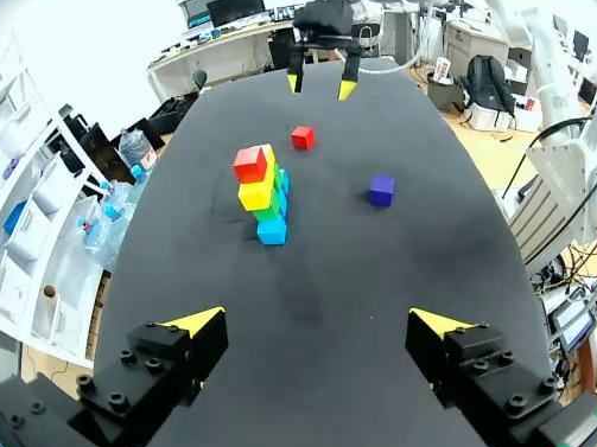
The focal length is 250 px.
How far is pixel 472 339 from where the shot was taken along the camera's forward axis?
0.198 feet

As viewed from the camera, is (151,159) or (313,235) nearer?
(313,235)

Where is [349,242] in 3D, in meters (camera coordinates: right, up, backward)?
(0.067, -0.025, -0.323)

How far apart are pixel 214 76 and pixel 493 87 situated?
128.06 inches

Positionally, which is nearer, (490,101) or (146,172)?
(490,101)

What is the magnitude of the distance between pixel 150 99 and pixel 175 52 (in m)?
0.62

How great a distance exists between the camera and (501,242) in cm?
26.7

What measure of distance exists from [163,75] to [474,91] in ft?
10.79

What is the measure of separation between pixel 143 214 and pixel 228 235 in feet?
0.77

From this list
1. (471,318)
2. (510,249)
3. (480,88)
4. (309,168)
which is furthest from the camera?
(480,88)

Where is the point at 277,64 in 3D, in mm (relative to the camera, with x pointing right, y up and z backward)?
(-247, 1641, -2208)

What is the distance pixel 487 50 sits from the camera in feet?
3.60

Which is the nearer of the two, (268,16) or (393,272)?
(393,272)

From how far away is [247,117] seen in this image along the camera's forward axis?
1.881 ft

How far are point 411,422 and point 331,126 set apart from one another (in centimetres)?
51.1

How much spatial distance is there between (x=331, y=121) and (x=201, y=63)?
3.24 m

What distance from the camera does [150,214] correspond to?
44.2 centimetres

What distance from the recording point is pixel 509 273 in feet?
0.79

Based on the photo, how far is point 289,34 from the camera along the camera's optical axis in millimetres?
1927

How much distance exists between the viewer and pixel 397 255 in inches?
11.72

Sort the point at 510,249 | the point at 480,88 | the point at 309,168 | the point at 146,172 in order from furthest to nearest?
the point at 146,172 > the point at 480,88 > the point at 309,168 > the point at 510,249

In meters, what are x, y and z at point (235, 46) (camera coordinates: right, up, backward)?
(-0.852, 2.262, -2.559)

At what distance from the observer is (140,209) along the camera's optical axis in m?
0.46
